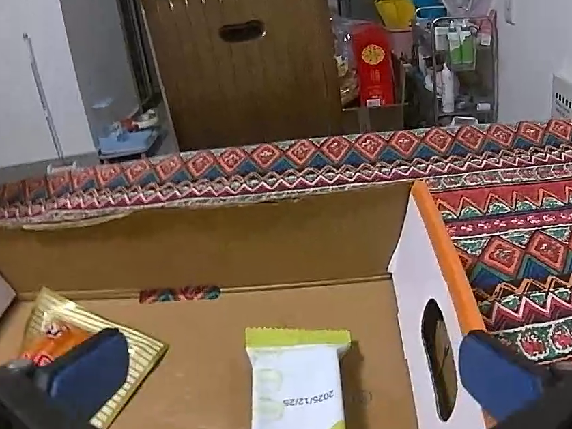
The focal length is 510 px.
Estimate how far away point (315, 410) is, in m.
0.22
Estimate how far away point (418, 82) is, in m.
1.93
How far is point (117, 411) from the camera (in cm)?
25.2
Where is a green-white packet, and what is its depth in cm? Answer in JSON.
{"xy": [298, 404], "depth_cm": 22.2}
